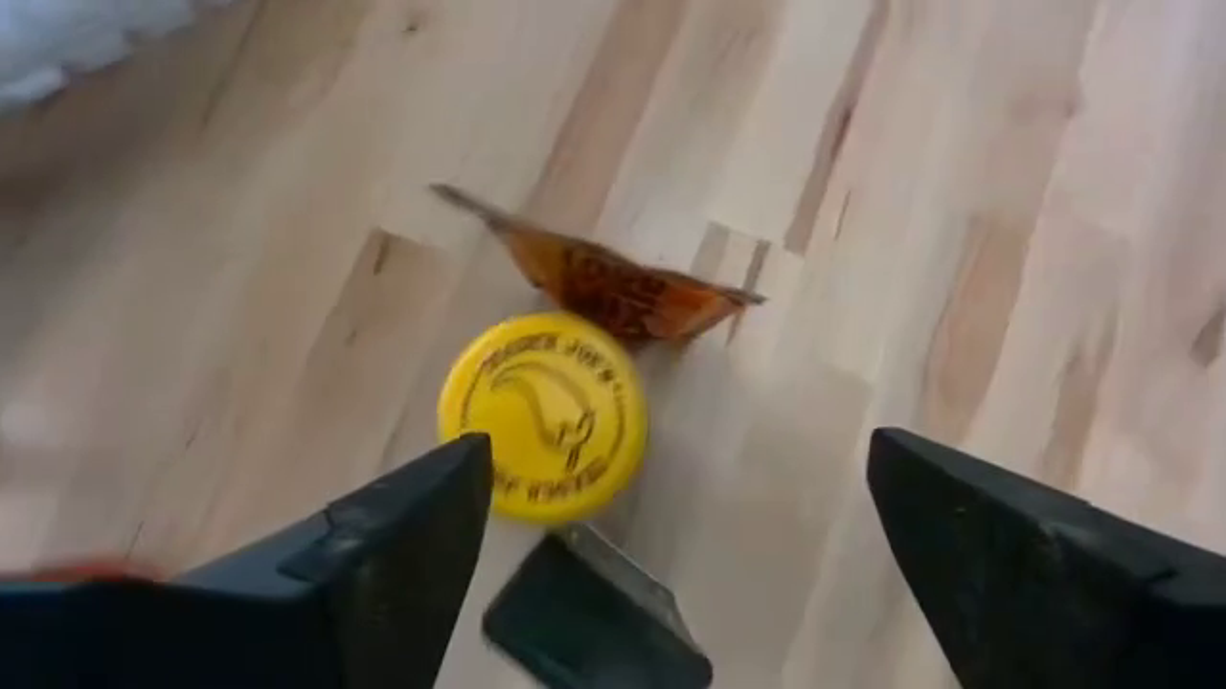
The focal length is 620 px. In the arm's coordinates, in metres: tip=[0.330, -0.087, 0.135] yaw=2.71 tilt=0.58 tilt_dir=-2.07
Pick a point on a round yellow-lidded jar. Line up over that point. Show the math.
Round yellow-lidded jar: at (543, 389)
Spot straight below the gripper: (655, 466)
Offset right in the picture ≈ -0.025 m
Offset up in the picture ≈ 0.017 m
Picture right, in the arm's axes = (cos(yaw), sin(yaw)) = (cos(2.71), sin(2.71)) = (-0.908, 0.418)
Picture up, in the arm's axes = (-sin(yaw), cos(yaw)) = (-0.418, -0.908)
Move = offset right * picture right + offset up * picture up = -0.025 * (-0.908, 0.418) + 0.017 * (-0.418, -0.908) = (0.016, -0.026) m
New position = tip + move = (0.330, -0.087) + (0.016, -0.026) = (0.346, -0.113) m
Distance to move = sqrt(0.016^2 + (-0.026)^2) = 0.031 m
Lined up already (within 0.02 m)? 0.031 >= 0.02, so no
